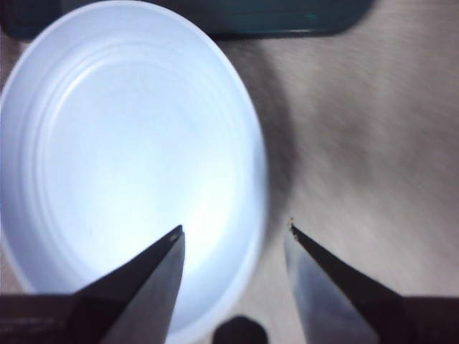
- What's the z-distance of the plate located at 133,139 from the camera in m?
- 0.210 m.
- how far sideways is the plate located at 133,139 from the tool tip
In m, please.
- Left: 0.067 m.
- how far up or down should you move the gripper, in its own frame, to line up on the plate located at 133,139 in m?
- Up: 0.015 m.
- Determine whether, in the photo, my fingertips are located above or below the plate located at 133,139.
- Below.
